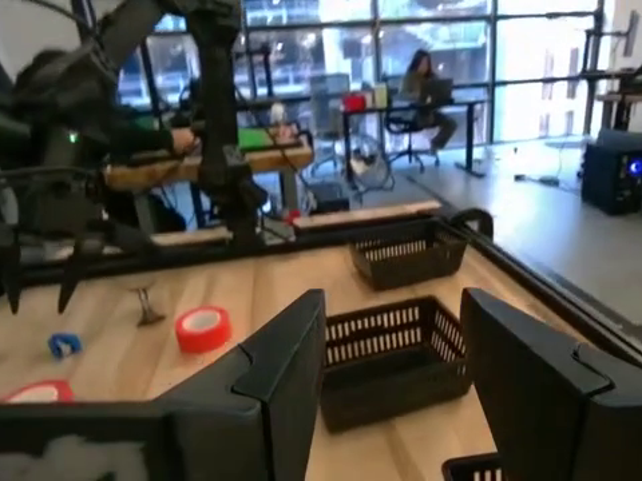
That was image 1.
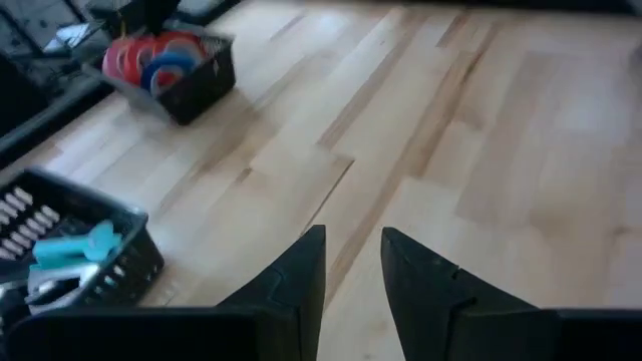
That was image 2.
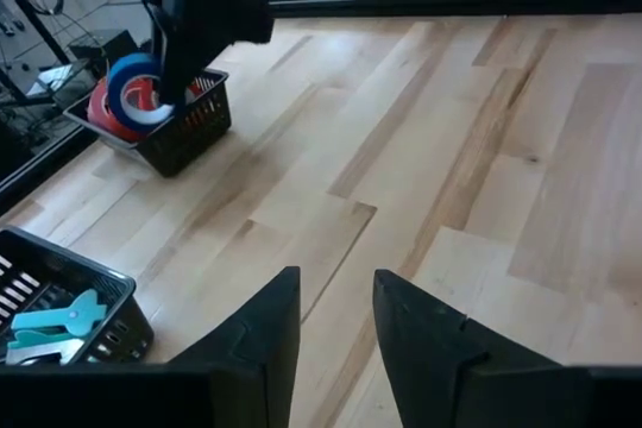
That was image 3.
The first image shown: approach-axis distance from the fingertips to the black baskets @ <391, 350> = 0.287 m
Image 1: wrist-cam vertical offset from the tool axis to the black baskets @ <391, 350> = 0.212 m down
